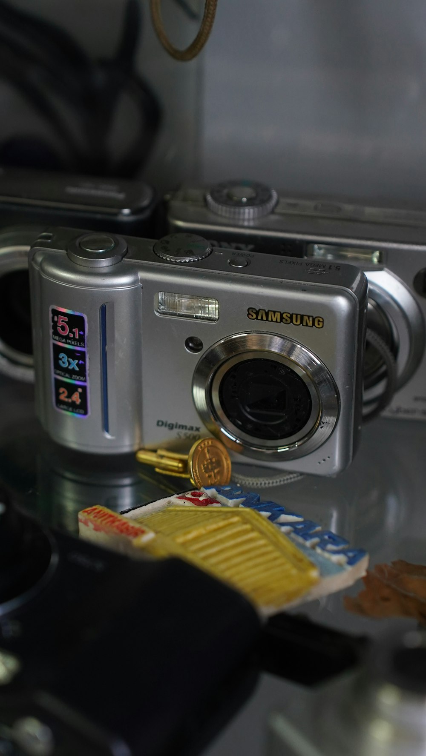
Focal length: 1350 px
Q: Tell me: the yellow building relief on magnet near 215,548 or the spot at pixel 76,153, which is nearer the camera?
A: The yellow building relief on magnet near 215,548
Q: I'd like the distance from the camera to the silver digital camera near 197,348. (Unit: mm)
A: About 359 millimeters
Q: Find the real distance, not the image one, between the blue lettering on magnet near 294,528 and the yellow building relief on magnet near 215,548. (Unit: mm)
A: About 27 millimeters
